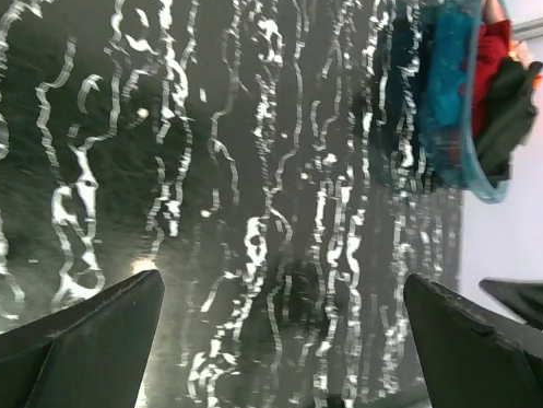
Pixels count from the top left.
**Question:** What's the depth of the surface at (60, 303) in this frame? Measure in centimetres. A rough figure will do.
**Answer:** Around 26 centimetres.

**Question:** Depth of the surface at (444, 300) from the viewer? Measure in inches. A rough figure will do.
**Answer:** Estimated at 4 inches.

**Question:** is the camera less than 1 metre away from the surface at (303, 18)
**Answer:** Yes.

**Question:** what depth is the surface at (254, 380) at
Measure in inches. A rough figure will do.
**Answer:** The surface at (254, 380) sits about 15 inches away.

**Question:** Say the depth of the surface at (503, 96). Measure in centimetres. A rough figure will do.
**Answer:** The camera is 65 centimetres from the surface at (503, 96).

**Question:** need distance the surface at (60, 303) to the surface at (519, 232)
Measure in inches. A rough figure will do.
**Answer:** The distance is about 32 inches.

